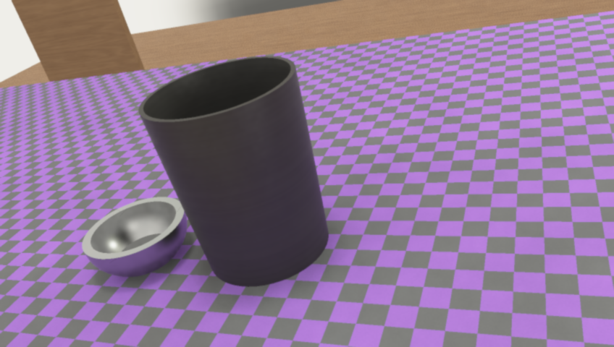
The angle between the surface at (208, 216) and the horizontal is 87 degrees.
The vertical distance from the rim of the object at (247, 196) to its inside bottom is 0.089 m.
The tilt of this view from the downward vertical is 62 degrees.
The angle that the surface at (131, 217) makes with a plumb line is 12 degrees.
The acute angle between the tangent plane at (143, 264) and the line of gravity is 20 degrees.
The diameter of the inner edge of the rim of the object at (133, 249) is 0.051 m.
